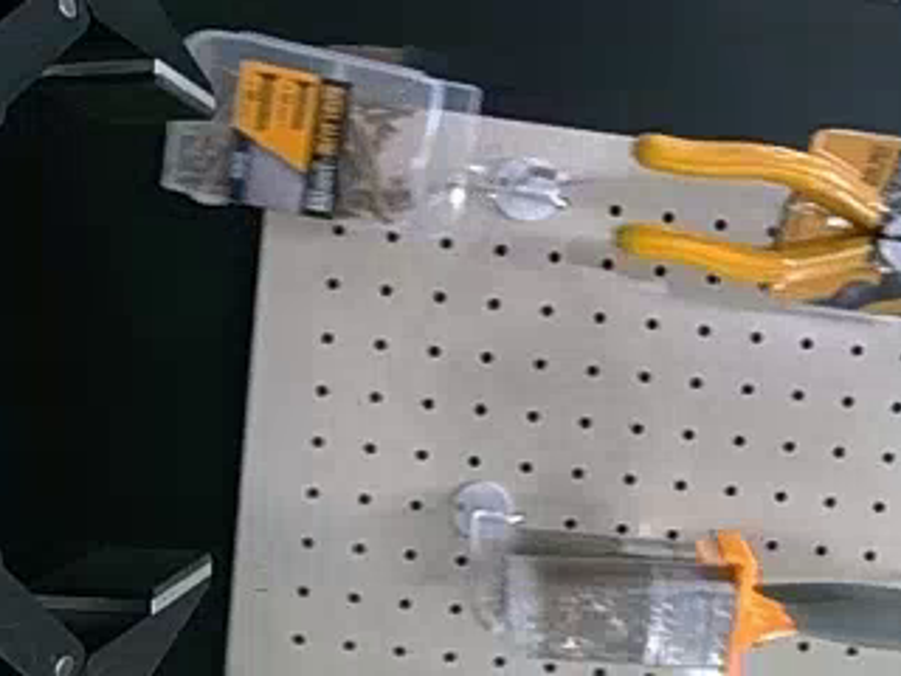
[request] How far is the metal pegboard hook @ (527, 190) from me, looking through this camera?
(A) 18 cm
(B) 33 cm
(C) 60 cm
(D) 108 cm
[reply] (B) 33 cm
